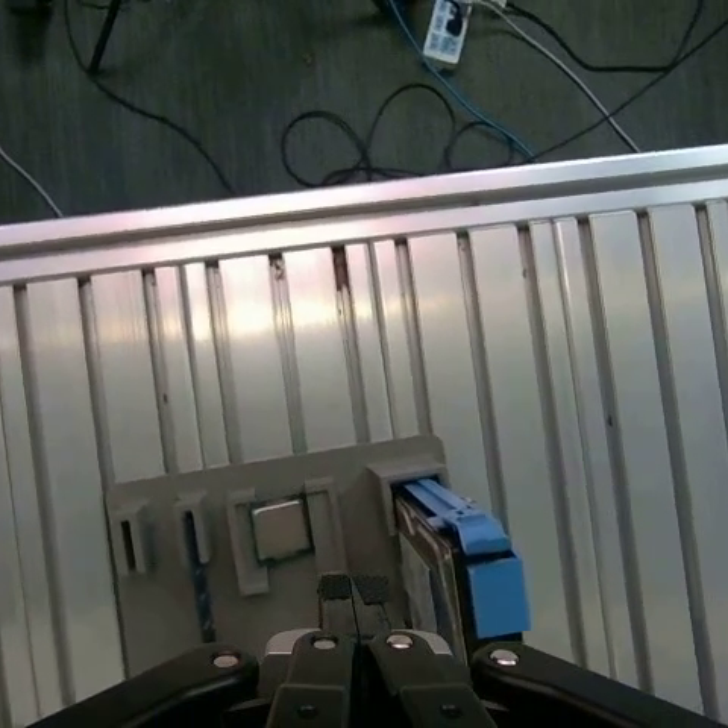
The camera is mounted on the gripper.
The processor chip measures 3 cm across.
Between the processor chip at (x=281, y=528) and the disk at (x=470, y=566), the distance is 16 cm.
